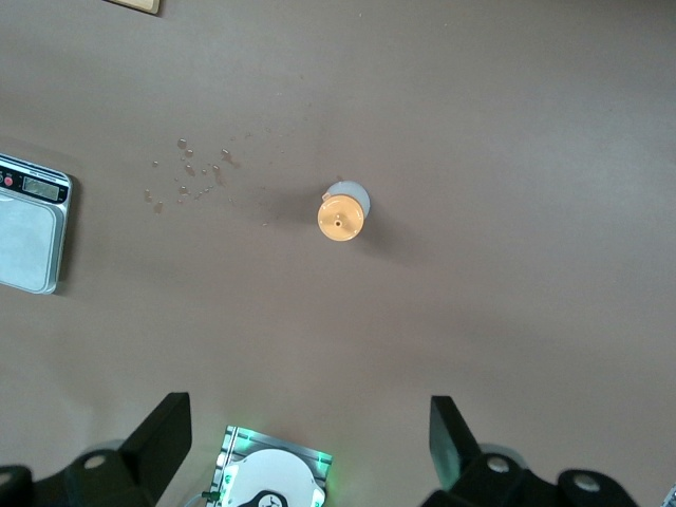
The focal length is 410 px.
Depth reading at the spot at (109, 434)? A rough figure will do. about 29 inches
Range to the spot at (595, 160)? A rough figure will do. about 23 inches
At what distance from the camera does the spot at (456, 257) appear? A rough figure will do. about 25 inches
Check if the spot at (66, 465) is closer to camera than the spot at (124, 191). no
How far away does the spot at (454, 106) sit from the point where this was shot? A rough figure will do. about 23 inches
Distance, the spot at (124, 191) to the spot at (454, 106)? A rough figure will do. about 20 inches
